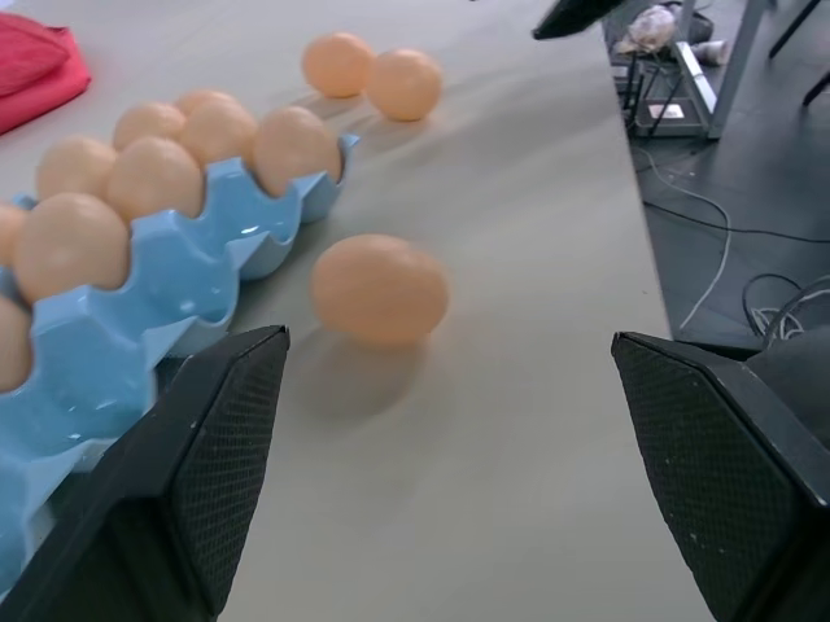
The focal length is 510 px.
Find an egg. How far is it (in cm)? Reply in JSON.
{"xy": [379, 290], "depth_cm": 16.4}
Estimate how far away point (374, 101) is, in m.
0.300
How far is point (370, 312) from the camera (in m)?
0.168
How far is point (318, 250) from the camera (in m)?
0.226
